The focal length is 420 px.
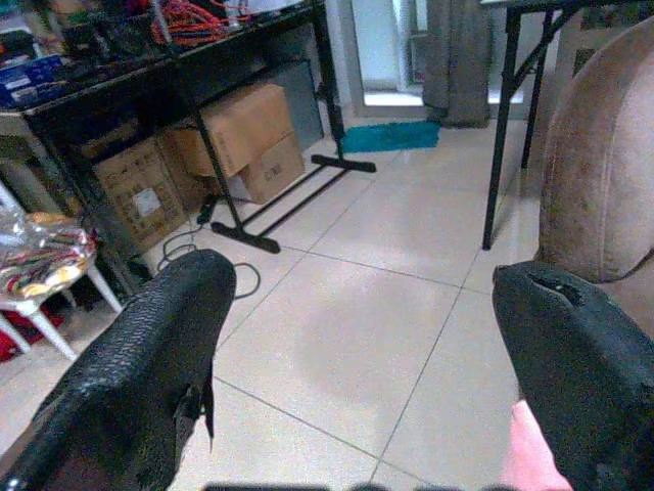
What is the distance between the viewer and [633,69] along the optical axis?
61.7 centimetres

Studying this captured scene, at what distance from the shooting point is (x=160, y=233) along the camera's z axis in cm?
169.4

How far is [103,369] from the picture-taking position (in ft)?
0.198

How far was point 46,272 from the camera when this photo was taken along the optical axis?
1.139 metres

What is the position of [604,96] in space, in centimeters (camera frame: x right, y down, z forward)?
(39.5, -21.4, 60.8)

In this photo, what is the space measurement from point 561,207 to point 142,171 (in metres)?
1.451

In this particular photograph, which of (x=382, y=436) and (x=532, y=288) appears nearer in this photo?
(x=532, y=288)

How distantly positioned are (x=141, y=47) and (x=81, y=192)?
21.49 inches

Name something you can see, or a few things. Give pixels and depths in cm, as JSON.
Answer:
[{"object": "pillow", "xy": [530, 454], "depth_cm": 54.5}]

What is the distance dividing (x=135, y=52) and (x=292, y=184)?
0.790m

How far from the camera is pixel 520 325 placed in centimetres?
8.8

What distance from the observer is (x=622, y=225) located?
60.1 centimetres

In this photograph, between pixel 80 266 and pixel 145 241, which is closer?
pixel 80 266

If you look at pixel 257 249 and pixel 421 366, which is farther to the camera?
pixel 257 249

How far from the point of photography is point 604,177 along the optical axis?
0.584 metres

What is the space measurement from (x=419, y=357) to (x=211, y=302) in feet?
3.441

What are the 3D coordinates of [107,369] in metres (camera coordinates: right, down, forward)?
(-0.033, 0.018, 0.060)

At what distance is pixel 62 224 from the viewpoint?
3.891 ft
